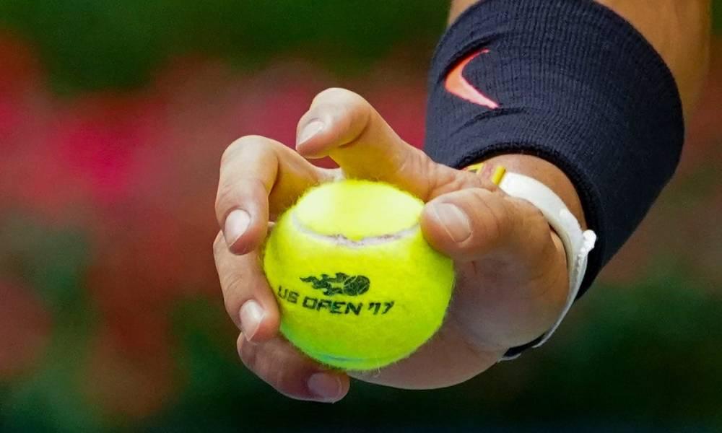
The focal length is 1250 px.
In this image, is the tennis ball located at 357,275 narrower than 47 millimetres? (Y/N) N
